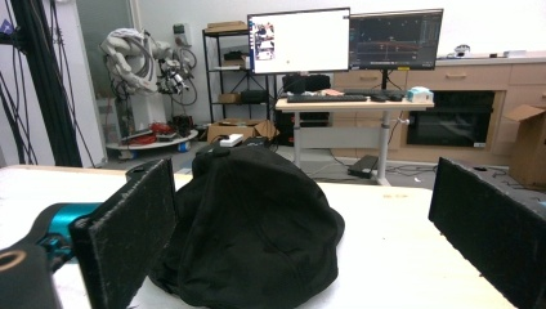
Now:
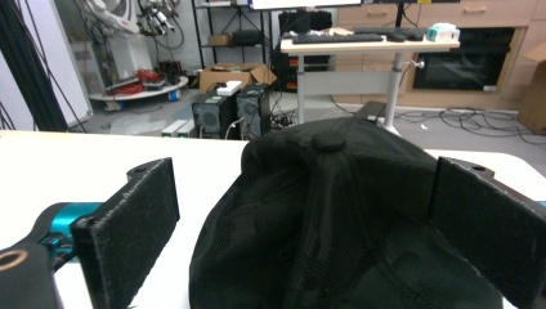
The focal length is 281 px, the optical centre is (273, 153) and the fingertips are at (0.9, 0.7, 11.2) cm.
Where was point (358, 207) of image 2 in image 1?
[239, 191]
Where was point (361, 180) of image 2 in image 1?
[238, 174]
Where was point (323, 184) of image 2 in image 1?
[212, 173]
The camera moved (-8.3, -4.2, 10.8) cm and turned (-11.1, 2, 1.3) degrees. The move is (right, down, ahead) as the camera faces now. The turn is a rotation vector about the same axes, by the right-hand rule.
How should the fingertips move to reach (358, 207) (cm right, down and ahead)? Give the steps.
In image 1: (239, 191)
Lens distortion: small
Corrected for the turn = (239, 191) rotated by (11.1, -2, -1.3) degrees = (230, 137)
Disparity in x = 230 - 358 = -128 px
Pixels from centre = 230 - 273 = -43 px
Depth = (focal length · move right - pixels from centre · move ahead) / disparity = (281 · (-8.3) - (-43) · 10.8) / (-128) = (-2332.3 - (-464.4)) / (-128) = -1867.9 / (-128) = 14.6 cm
Right of the camera = (x - centre x) · depth / focal length = (358 - 273) · 14.6 / 281 = 4.4 cm
Down from the camera = (y - centre y) · depth / focal length = (207 - 153) · 14.6 / 281 = 2.8 cm
From the fingertips = (right, down, depth) - fingertips = (4.4, 2.8, 14.6) - (0.9, 0.7, 11.2) = (3.5, 2.1, 3.4) cm
Between the fingers? no
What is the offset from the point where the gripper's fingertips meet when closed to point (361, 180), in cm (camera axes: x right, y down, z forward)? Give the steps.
In image 1: (238, 174)
Lens distortion: small
Corrected for the turn = (238, 174) rotated by (11.1, -2, -1.3) degrees = (228, 120)
Disparity in x = 228 - 361 = -133 px
Pixels from centre = 228 - 273 = -45 px
Depth = (focal length · move right - pixels from centre · move ahead) / disparity = (281 · (-8.3) - (-45) · 10.8) / (-133) = (-2332.3 - (-486)) / (-133) = -1846.3 / (-133) = 13.9 cm
Right of the camera = (x - centre x) · depth / focal length = (361 - 273) · 13.9 / 281 = 4.4 cm
Down from the camera = (y - centre y) · depth / focal length = (180 - 153) · 13.9 / 281 = 1.3 cm
From the fingertips = (right, down, depth) - fingertips = (4.4, 1.3, 13.9) - (0.9, 0.7, 11.2) = (3.5, 0.6, 2.7) cm
Between the fingers? no
